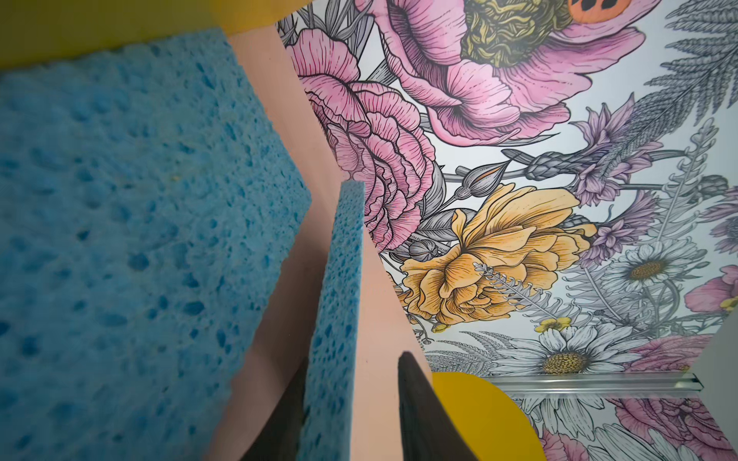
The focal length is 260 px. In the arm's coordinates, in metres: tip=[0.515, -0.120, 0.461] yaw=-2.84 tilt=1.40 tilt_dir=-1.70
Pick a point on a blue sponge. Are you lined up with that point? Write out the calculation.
Blue sponge: pixel (155, 202)
Where the gripper would land if lowered vertically: (269, 379)
Offset right in the picture: about -0.071 m
Offset up in the picture: about 0.026 m
Picture right, in the arm's axes = (cos(yaw), sin(yaw)) = (cos(-2.84), sin(-2.84)) = (-0.955, -0.297)
Picture up, in the arm's axes = (-sin(yaw), cos(yaw)) = (0.297, -0.955)
Move = offset right * picture right + offset up * picture up = -0.071 * (-0.955, -0.297) + 0.026 * (0.297, -0.955) = (0.076, -0.004) m
Goal = tip + move = (0.515, -0.120) + (0.076, -0.004) = (0.591, -0.124) m
Length of the move = sqrt(0.076^2 + (-0.004)^2) = 0.076 m
Lined up (within 0.02 m)? 0.076 >= 0.02, so no
